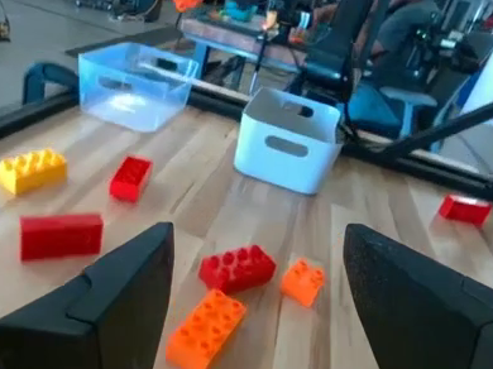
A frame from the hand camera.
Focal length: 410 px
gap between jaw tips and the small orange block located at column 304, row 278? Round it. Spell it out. twenty-seven centimetres
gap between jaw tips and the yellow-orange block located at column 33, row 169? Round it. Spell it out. thirty-seven centimetres
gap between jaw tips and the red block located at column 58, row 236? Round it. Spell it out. twenty-seven centimetres
